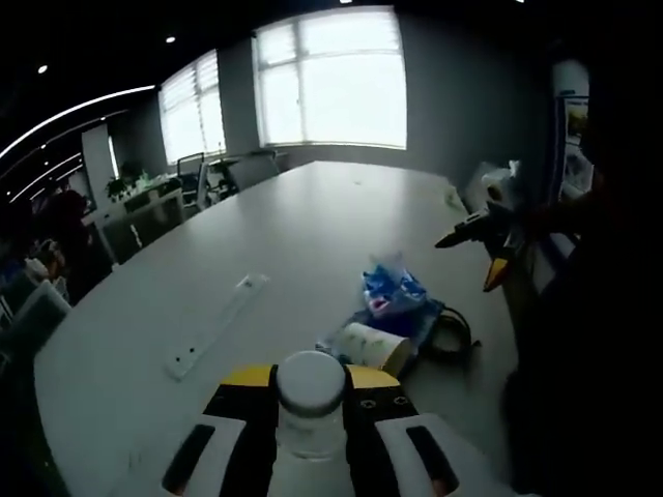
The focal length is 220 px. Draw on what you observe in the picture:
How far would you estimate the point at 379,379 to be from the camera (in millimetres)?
83

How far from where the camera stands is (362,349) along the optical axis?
274mm

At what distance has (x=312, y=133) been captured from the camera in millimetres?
2320

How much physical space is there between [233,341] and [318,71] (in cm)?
269.8

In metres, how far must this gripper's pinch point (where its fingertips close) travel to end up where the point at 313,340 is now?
0.242

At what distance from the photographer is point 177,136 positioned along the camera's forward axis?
2954mm

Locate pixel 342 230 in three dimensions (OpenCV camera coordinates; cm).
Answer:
(4.9, -8.8, 63.6)

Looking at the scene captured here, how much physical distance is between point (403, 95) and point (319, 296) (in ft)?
7.456

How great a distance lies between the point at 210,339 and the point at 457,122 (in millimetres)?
2359

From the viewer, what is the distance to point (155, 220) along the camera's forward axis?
30.74 inches

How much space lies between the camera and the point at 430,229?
641 mm

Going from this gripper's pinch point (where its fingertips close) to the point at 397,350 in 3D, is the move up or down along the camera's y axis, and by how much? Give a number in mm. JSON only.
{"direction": "down", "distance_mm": 64}

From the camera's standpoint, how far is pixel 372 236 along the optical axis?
59.9cm

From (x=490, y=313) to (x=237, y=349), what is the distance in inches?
19.32

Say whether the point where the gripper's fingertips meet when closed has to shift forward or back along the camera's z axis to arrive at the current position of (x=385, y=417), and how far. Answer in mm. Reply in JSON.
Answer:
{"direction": "back", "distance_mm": 67}

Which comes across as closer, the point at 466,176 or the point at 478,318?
the point at 478,318

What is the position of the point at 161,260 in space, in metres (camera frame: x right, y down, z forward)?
(-0.572, -0.001, 0.608)

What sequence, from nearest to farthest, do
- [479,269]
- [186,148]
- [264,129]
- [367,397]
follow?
[367,397] → [479,269] → [264,129] → [186,148]

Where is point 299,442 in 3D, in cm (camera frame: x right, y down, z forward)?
(-3.4, 24.0, 21.4)

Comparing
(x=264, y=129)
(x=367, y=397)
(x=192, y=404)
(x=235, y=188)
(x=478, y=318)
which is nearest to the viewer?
(x=367, y=397)

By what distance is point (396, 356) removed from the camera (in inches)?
10.06

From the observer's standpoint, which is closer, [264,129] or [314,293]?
[314,293]

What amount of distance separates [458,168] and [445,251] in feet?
5.862

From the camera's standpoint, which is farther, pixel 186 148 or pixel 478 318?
pixel 186 148

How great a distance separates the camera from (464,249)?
54.3cm

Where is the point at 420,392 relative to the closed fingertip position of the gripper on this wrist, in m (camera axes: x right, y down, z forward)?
(0.138, 0.139, 0.128)

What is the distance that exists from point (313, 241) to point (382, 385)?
0.535 metres
